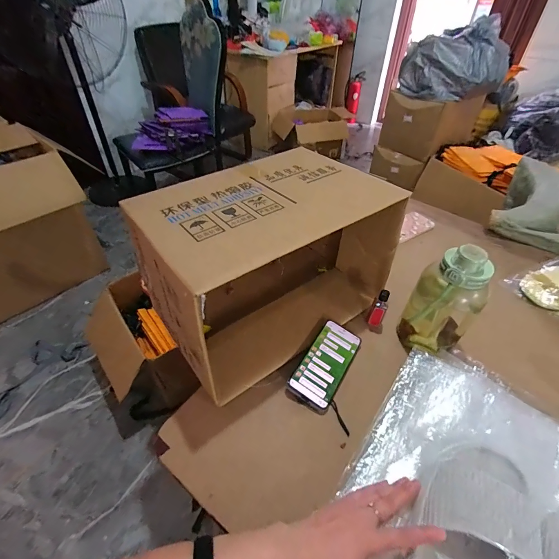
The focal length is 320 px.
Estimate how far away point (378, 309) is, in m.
0.612
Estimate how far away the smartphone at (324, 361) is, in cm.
56.6
